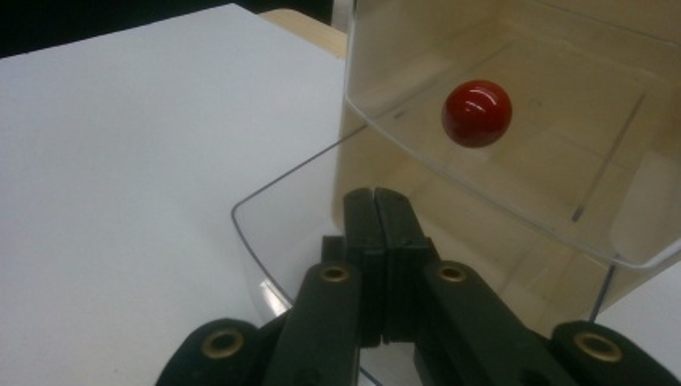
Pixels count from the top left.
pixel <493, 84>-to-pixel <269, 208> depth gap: 6.1 inches
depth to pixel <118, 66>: 13.5 inches
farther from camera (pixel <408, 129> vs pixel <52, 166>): pixel <52, 166>
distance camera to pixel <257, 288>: 8.0 inches
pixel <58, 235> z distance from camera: 8.4 inches
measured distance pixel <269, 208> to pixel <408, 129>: 5.3 inches
